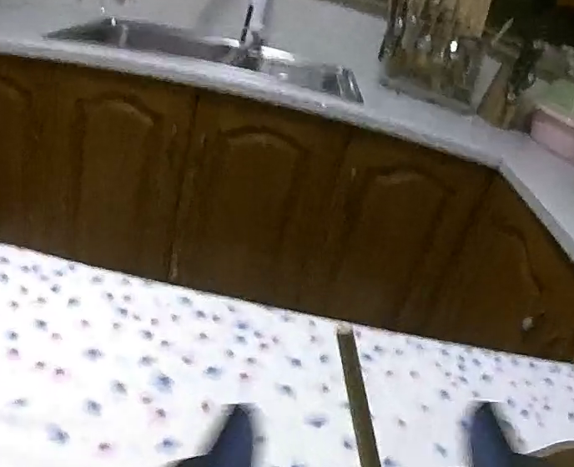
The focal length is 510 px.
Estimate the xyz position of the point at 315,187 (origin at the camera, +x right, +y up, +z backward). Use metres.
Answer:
(0.065, 0.105, -1.182)

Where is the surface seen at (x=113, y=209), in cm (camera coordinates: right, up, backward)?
(-42.9, 6.5, -122.0)

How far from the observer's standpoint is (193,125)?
1.123m

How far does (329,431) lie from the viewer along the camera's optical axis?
37.3 centimetres

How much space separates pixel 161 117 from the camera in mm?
1114

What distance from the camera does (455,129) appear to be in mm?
1241

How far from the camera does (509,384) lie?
470mm

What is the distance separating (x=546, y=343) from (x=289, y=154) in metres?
0.673

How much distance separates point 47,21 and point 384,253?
1.145 metres

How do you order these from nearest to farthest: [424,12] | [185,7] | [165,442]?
[165,442]
[424,12]
[185,7]

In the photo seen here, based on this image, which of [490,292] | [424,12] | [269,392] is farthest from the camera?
[424,12]

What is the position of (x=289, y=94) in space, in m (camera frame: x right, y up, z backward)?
(0.001, 0.297, -1.081)

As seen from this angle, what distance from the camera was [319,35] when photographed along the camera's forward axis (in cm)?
150.7

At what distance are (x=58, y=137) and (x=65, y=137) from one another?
18 millimetres

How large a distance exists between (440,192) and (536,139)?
1.746 ft

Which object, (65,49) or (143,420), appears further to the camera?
(65,49)

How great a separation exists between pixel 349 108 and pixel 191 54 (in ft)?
1.592

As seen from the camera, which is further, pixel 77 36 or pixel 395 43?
pixel 395 43

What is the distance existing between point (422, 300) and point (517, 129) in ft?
2.175

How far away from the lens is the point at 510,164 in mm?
1089

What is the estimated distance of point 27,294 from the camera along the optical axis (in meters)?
0.421

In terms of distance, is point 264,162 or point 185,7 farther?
point 185,7

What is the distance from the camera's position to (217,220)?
1.226 meters
